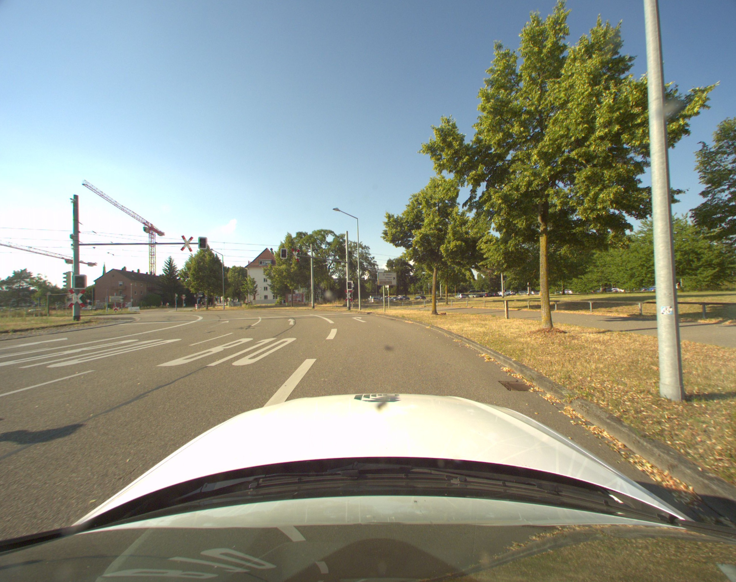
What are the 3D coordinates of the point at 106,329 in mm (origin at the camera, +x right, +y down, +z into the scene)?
(-14762, 2201, 15215)

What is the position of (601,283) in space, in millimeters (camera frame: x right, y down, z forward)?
(35021, -843, 42249)

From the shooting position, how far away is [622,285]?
38.3 metres

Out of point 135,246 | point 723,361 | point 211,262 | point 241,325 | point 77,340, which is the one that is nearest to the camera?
point 723,361

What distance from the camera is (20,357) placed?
25.3 ft

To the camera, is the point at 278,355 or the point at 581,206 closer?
the point at 581,206

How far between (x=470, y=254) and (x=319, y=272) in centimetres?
3152

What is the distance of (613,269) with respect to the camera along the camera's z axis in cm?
3944

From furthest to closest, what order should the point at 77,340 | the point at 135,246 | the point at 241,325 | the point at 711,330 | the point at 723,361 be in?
the point at 135,246 → the point at 241,325 → the point at 77,340 → the point at 711,330 → the point at 723,361

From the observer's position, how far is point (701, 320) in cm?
969

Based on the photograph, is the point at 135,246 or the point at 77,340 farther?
the point at 135,246

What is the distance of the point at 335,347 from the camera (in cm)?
820

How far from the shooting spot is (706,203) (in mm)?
9604

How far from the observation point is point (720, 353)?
5.54 meters

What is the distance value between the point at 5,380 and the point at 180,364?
2.89 metres

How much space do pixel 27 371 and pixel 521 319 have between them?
16369 mm

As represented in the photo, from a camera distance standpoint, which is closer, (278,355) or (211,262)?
(278,355)

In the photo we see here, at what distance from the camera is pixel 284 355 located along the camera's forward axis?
23.5 ft

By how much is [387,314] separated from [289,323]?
7574 mm

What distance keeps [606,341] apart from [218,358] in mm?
10016

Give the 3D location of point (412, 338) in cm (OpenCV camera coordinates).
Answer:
(132, 166, 935)

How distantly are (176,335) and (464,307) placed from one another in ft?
69.8

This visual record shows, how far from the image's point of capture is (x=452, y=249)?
15856 mm
